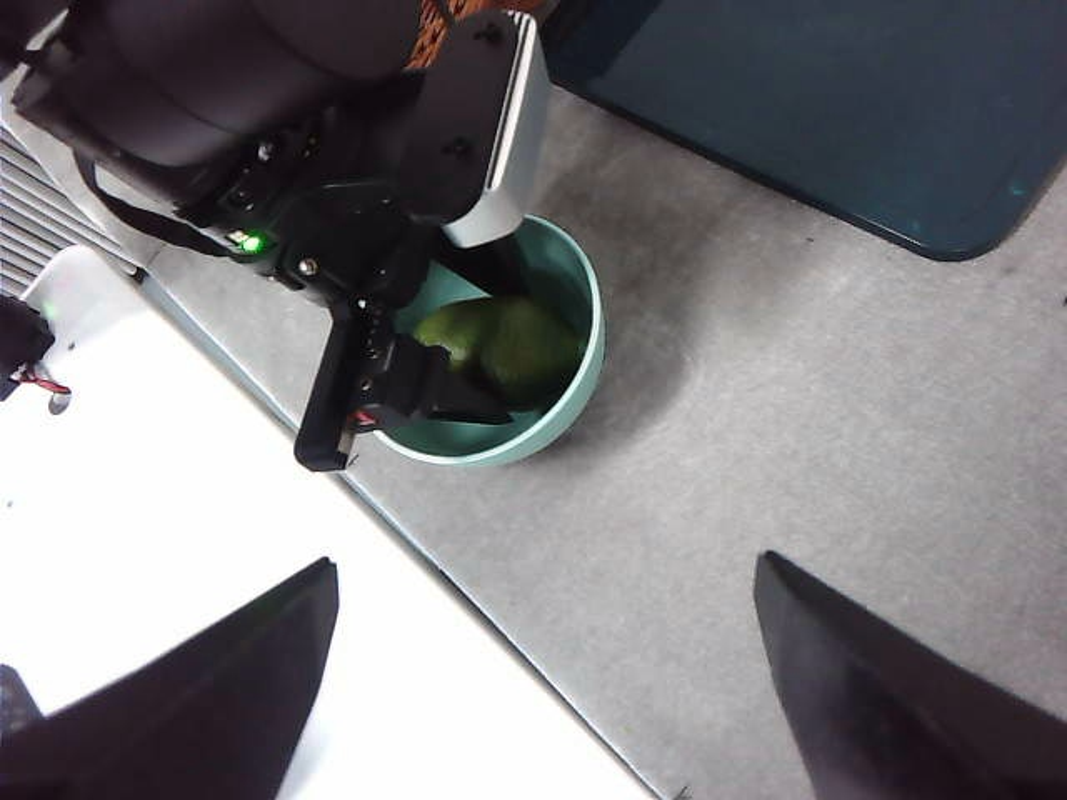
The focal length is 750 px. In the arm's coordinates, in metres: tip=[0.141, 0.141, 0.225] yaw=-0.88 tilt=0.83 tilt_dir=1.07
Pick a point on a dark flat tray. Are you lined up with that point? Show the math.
Dark flat tray: pixel (801, 100)
Spot straight below the gripper: (738, 654)
Gap right in the picture ≈ 0.053 m
Gap up in the picture ≈ 0.252 m
Picture right, in the arm's axes = (cos(yaw), sin(yaw)) = (cos(-0.88), sin(-0.88)) = (0.637, -0.771)
Picture up, in the arm's axes = (-sin(yaw), cos(yaw)) = (0.771, 0.637)
Move = gap right · picture right + gap up · picture up = 0.053 · (0.637, -0.771) + 0.252 · (0.771, 0.637) = (0.228, 0.120) m
Goal = tip + move = (0.141, 0.141) + (0.228, 0.120) = (0.369, 0.261) m
Distance to move = √(0.228² + 0.120²) = 0.258 m
Lined up (within 0.02 m)? 0.258 ≥ 0.02, so no
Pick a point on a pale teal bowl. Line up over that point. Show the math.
Pale teal bowl: pixel (571, 392)
Spot straight below the gripper: (738, 654)
Gap right in the picture ≈ -0.045 m
Gap up in the picture ≈ 0.092 m
Picture right, in the arm's axes = (cos(yaw), sin(yaw)) = (cos(-0.88), sin(-0.88)) = (0.637, -0.771)
Picture up, in the arm's axes = (-sin(yaw), cos(yaw)) = (0.771, 0.637)
Move = gap right · picture right + gap up · picture up = -0.045 · (0.637, -0.771) + 0.092 · (0.771, 0.637) = (0.042, 0.093) m
Goal = tip + move = (0.141, 0.141) + (0.042, 0.093) = (0.183, 0.234) m
Distance to move = √(0.042² + 0.093²) = 0.102 m
Lined up before moving (within 0.02 m)? 0.102 ≥ 0.02, so no
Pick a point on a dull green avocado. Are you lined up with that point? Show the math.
Dull green avocado: pixel (502, 342)
Spot straight below the gripper: (738, 654)
Gap right in the picture ≈ -0.076 m
Gap up in the picture ≈ 0.119 m
Picture right, in the arm's axes = (cos(yaw), sin(yaw)) = (cos(-0.88), sin(-0.88)) = (0.637, -0.771)
Picture up, in the arm's axes = (-sin(yaw), cos(yaw)) = (0.771, 0.637)
Move = gap right · picture right + gap up · picture up = -0.076 · (0.637, -0.771) + 0.119 · (0.771, 0.637) = (0.043, 0.134) m
Goal = tip + move = (0.141, 0.141) + (0.043, 0.134) = (0.184, 0.275) m
Distance to move = √(0.043² + 0.134²) = 0.141 m
Lined up (within 0.02 m)? 0.141 ≥ 0.02, so no
